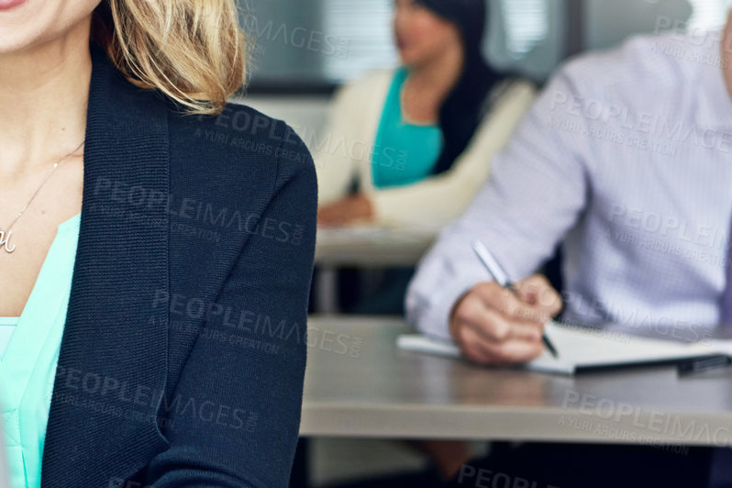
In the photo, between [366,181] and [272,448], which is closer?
[272,448]

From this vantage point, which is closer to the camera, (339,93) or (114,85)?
(114,85)

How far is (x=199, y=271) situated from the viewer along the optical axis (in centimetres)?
122

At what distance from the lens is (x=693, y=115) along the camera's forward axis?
230cm

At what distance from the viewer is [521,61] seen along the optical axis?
17.0ft

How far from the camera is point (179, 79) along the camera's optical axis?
135cm

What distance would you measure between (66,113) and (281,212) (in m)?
0.24

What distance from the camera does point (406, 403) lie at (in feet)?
5.38

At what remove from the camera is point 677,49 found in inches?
95.7

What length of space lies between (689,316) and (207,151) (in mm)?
1177

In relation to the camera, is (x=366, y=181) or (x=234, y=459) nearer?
(x=234, y=459)

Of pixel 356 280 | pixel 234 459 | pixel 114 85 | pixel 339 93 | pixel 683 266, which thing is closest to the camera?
pixel 234 459

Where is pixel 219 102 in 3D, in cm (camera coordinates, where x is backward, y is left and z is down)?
(-135, 14, -14)

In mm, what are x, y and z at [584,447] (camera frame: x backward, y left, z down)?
(-2106, -321, 301)

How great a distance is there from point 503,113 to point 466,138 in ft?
0.41

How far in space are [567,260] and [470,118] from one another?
1.59 metres

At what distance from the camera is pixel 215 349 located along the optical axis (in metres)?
1.19

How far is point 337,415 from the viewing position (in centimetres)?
163

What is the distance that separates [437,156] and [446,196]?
11.2 inches

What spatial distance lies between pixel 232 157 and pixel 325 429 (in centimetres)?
46

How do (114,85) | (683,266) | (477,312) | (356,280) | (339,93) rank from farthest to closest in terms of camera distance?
(339,93), (356,280), (683,266), (477,312), (114,85)

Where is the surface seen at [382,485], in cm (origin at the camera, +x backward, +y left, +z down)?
(-348, -4, 60)

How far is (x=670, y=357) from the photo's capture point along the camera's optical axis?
6.04ft
